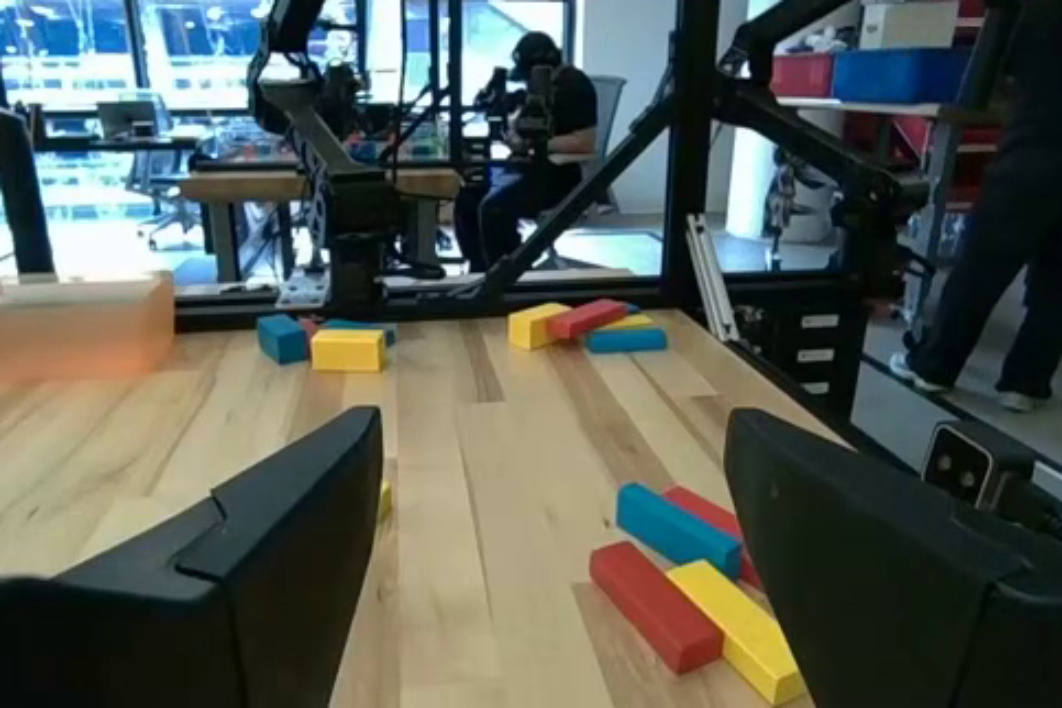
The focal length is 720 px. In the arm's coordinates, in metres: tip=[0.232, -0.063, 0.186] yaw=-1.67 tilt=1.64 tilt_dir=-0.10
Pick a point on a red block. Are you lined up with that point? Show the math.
Red block: pixel (656, 607)
Going straight down, the gripper lands: below the image
Gap right in the image: about 0.062 m
Gap up in the image: about 0.177 m
Image right, in the arm's axes = (cos(yaw), sin(yaw)) = (cos(-1.67), sin(-1.67)) = (-0.099, -0.995)
Image up, in the arm's axes = (-sin(yaw), cos(yaw)) = (0.995, -0.099)
Move = gap right * image right + gap up * image up = 0.062 * (-0.099, -0.995) + 0.177 * (0.995, -0.099) = (0.170, -0.079) m
Target = tip + move = (0.232, -0.063) + (0.170, -0.079) = (0.402, -0.142) m
Length of the move = sqrt(0.170^2 + (-0.079)^2) = 0.187 m
Lined up (within 0.02 m)? 0.187 >= 0.02, so no
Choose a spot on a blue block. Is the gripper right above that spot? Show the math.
Blue block: pixel (671, 531)
Going straight down, the gripper lands: below the image
Gap right in the image: about 0.081 m
Gap up in the image: about 0.233 m
Image right, in the arm's axes = (cos(yaw), sin(yaw)) = (cos(-1.67), sin(-1.67)) = (-0.099, -0.995)
Image up, in the arm's axes = (-sin(yaw), cos(yaw)) = (0.995, -0.099)
Move = gap right * image right + gap up * image up = 0.081 * (-0.099, -0.995) + 0.233 * (0.995, -0.099) = (0.224, -0.104) m
Target = tip + move = (0.232, -0.063) + (0.224, -0.104) = (0.456, -0.167) m
Length of the move = sqrt(0.224^2 + (-0.104)^2) = 0.247 m
Lined up (within 0.02 m)? 0.247 >= 0.02, so no
